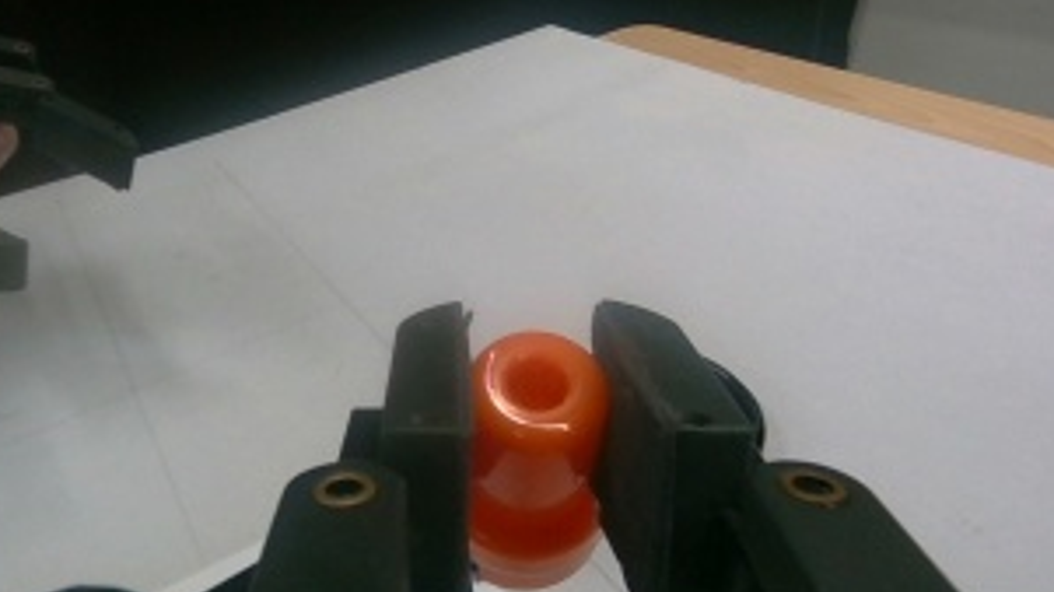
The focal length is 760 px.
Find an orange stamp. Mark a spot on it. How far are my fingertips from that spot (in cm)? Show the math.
Where the fingertips would meet: at (524, 369), depth: about 11.2 cm
Orange stamp: at (530, 446), depth: about 9.0 cm
Forward = object depth - fingertip depth = 9.0 - 11.2 = -2.2 cm
Right of the fingertips: about -0.1 cm
Down from the fingertips: about 0.8 cm
Distance = sqrt(forward^2 + right^2 + down^2) = sqrt((-2.2)^2 + (-0.1)^2 + 0.8^2) = 2.3 cm
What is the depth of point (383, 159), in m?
0.444
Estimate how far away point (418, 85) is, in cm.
53.3
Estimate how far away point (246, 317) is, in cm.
33.1
